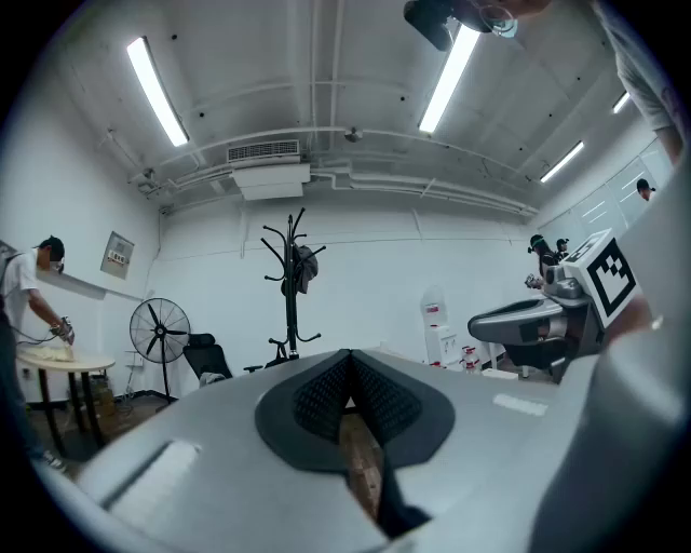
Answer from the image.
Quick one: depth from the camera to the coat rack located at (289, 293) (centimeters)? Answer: 77.1 cm
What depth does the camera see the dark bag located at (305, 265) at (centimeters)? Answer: 85.2 cm
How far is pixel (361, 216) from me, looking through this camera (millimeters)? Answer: 2272 mm
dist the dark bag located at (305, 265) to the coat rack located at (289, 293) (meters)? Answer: 0.173 m
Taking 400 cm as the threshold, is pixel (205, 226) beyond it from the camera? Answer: no
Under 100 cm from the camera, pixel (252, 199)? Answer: no
